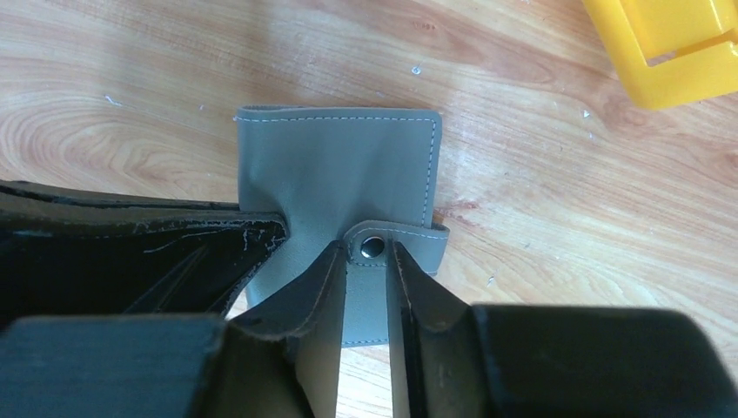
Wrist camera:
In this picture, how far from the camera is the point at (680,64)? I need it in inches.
4.0
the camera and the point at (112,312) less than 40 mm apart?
no
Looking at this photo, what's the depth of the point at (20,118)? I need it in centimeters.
16.0
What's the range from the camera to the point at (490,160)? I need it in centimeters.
15.4
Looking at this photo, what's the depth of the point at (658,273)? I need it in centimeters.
16.7
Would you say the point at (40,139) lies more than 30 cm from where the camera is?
no
